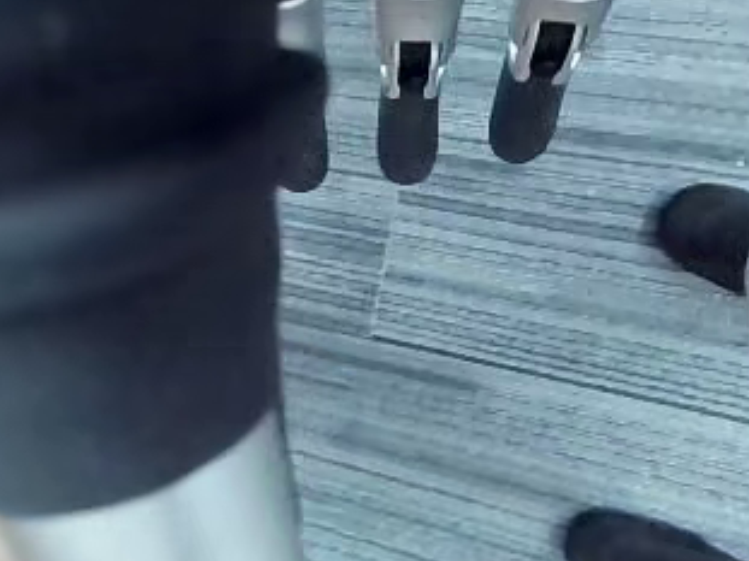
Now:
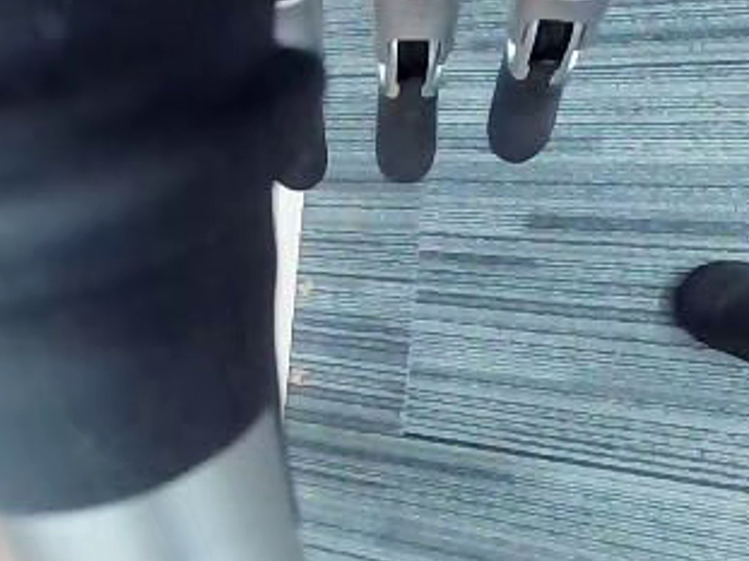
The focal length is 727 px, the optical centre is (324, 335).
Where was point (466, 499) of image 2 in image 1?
[428, 405]
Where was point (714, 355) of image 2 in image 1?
[689, 278]
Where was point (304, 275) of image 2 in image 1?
hidden
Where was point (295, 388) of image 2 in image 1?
hidden
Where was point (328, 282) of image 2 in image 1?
hidden
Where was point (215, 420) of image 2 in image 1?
on the gripper
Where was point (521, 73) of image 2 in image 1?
on the gripper
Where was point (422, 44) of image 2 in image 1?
on the gripper
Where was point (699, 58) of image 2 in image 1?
out of view
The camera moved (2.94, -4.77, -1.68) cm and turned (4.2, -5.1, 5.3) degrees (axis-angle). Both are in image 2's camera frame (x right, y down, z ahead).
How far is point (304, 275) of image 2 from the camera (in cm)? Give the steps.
Match in image 1: hidden, so can't triangulate
Depth by eye: about 68.5 cm
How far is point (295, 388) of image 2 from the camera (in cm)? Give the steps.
Match in image 1: hidden, so can't triangulate
Depth by eye: about 69.3 cm
